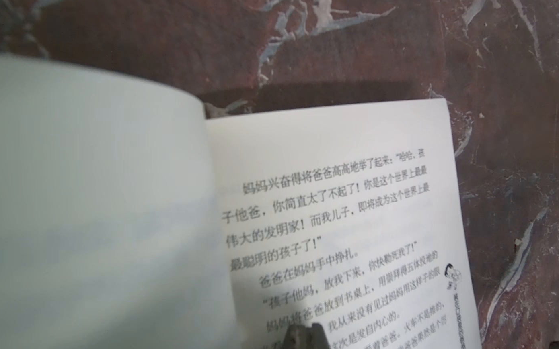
estimated depth of the surface at [533, 220] ... 0.205 m
real distance the surface at [19, 45] to the surface at [315, 46] ... 0.103 m
farther target (the surface at [394, 283], the surface at [243, 320]) ... the surface at [394, 283]
less depth (the surface at [315, 46] vs the surface at [131, 27]) ... the surface at [131, 27]
camera range to the surface at [442, 308] ... 0.126 m
the surface at [19, 45] z-depth ... 0.088 m
distance the surface at [394, 283] to the surface at [533, 220] ... 0.185 m
the surface at [243, 320] / the surface at [131, 27] distance ... 0.101 m
